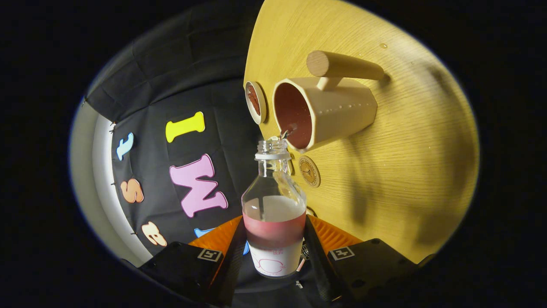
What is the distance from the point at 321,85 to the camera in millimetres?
102

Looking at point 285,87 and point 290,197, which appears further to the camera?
point 285,87

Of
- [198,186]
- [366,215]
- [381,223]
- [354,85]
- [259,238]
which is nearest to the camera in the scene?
[259,238]

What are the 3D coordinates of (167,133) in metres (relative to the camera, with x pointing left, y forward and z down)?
(0.727, 0.755, -0.171)

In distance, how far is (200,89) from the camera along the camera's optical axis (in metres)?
0.89

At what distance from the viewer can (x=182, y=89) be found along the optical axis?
835mm

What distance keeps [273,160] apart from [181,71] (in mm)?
1114

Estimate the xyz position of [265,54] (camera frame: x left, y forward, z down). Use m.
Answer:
(0.032, 0.374, -0.401)

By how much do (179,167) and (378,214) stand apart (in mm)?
921

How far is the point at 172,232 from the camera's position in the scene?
1.907ft

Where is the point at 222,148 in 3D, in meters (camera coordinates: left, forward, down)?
(0.293, 0.777, -0.036)

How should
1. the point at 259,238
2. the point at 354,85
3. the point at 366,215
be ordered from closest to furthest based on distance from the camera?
the point at 259,238 → the point at 354,85 → the point at 366,215

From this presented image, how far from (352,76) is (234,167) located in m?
0.74

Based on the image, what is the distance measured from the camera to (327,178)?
0.30 meters

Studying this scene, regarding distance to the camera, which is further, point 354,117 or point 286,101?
point 286,101

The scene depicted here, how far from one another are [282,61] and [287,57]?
1.31 inches

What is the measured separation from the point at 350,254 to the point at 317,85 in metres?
0.15

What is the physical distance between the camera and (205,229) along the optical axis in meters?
0.63

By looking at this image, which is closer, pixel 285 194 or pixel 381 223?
pixel 285 194

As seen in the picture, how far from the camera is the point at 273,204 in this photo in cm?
10.4

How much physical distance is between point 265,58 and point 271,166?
48.4cm

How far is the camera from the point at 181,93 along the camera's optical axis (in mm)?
858

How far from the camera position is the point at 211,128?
2.644 ft
